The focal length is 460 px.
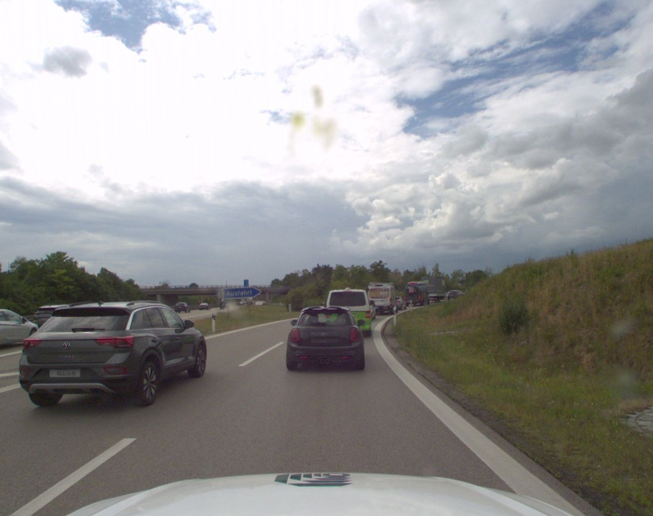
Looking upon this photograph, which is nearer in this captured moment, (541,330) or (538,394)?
(538,394)

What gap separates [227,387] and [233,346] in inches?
296

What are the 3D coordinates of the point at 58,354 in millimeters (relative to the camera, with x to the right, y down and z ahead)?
(-3253, 1158, 5326)

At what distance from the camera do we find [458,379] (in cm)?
856

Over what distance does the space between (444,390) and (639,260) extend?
392 inches

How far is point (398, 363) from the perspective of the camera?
10900 millimetres

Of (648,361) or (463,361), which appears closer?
(648,361)

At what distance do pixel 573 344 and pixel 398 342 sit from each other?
584cm

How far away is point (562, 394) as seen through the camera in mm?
6799

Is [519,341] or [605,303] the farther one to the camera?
[519,341]

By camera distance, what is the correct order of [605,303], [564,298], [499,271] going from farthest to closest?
[499,271] → [564,298] → [605,303]

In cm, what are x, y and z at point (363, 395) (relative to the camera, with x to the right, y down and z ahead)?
(58, 217, 719)

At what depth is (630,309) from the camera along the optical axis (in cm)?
1150

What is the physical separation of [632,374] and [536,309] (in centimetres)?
841

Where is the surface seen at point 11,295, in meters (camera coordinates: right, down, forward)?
(-45.79, 5.32, 64.30)

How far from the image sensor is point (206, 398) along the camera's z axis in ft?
22.9

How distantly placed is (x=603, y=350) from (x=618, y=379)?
9.61 ft

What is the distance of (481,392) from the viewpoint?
288 inches

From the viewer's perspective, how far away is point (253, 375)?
9214 millimetres

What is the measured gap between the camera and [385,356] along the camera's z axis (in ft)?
40.2

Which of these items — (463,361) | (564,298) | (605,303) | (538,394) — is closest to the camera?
(538,394)

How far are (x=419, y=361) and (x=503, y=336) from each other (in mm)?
5914

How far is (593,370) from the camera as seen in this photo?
9970 mm
